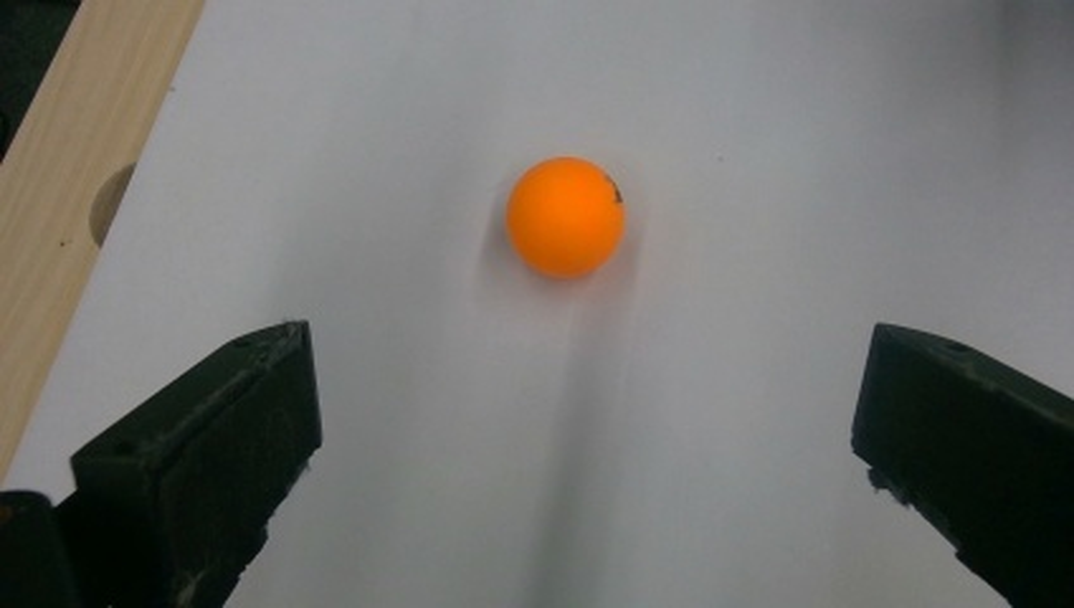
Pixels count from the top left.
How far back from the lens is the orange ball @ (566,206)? Estimated at 17.5 centimeters.
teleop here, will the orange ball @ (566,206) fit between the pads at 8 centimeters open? Yes.
